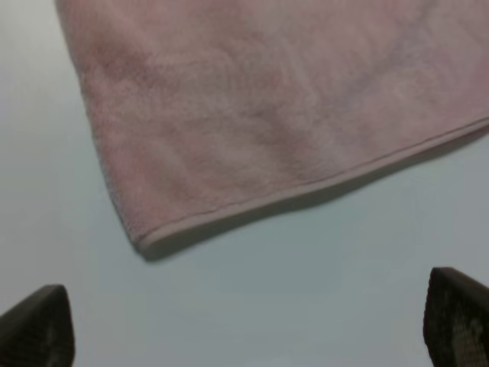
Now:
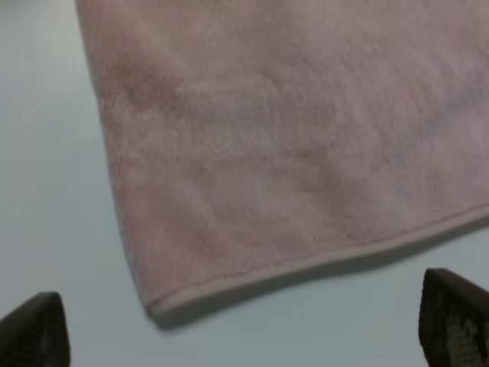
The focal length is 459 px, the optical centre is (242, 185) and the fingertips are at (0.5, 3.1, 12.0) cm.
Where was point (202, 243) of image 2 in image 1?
[177, 188]
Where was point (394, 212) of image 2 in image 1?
[334, 156]
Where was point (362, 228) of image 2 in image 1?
[308, 170]
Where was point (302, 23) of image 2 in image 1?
[250, 4]
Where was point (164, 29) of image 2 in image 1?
[132, 11]
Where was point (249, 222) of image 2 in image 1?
[215, 171]
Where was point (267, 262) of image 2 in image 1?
[232, 202]
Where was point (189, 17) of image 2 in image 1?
[152, 0]
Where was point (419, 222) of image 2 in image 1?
[354, 163]
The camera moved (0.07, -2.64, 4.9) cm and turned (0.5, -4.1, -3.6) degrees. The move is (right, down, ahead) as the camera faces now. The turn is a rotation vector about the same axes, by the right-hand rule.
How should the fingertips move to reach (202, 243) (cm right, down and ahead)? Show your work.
Match in image 1: (177, 188)
Lens distortion: small
Without the rotation = (177, 188) rotated by (-0.5, 4.1, 3.6) degrees = (210, 189)
Disparity in y = 189 - 243 = -54 px
Pixels from centre = 189 - 185 = 4 px
Depth = (focal length · move down - pixels from centre · move ahead) / disparity = (459 · (-2.64) - 4 · 4.9) / (-54) = (-1211.76 - 19.6) / (-54) = -1231.36 / (-54) = 22.8 cm
Right of the camera = (x - centre x) · depth / focal length = (202 - 242) · 22.8 / 459 = -2.0 cm
Down from the camera = (y - centre y) · depth / focal length = (243 - 185) · 22.8 / 459 = 2.9 cm
From the fingertips = (right, down, depth) - fingertips = (-2.0, 2.9, 22.8) - (0.5, 3.1, 12.0) = (-2.5, -0.2, 10.8) cm
Would the fingertips close on that exact spot? no
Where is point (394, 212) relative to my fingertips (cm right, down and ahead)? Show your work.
Match in image 1: (334, 156)
Lens distortion: small
Without the rotation = (334, 156) rotated by (-0.5, 4.1, 3.6) degrees = (370, 167)
Disparity in y = 167 - 212 = -45 px
Pixels from centre = 167 - 185 = -18 px
Depth = (focal length · move down - pixels from centre · move ahead) / disparity = (459 · (-2.64) - (-18) · 4.9) / (-45) = (-1211.76 - (-88.2)) / (-45) = -1123.56 / (-45) = 25.0 cm
Right of the camera = (x - centre x) · depth / focal length = (394 - 242) · 25.0 / 459 = 8.3 cm
Down from the camera = (y - centre y) · depth / focal length = (212 - 185) · 25.0 / 459 = 1.5 cm
From the fingertips = (right, down, depth) - fingertips = (8.3, 1.5, 25.0) - (0.5, 3.1, 12.0) = (7.8, -1.6, 13.0) cm
Would the fingertips close on that exact spot? no
